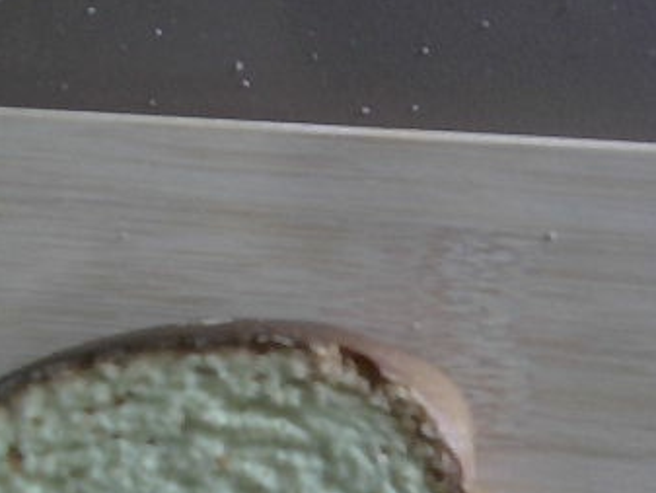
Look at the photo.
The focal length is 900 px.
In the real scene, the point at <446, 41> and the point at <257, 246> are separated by 54mm, point to point.
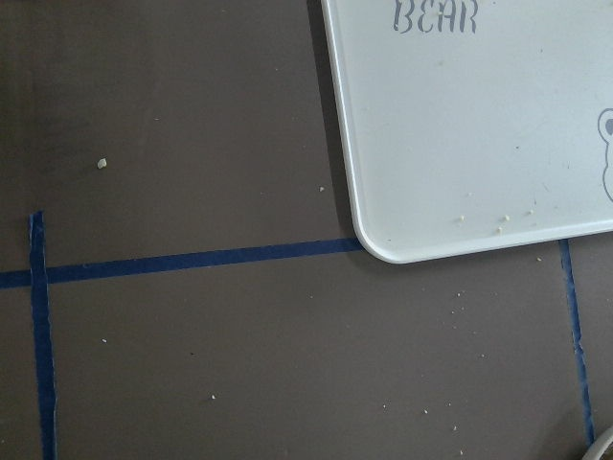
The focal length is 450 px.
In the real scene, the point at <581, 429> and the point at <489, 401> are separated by 96mm, point to point.
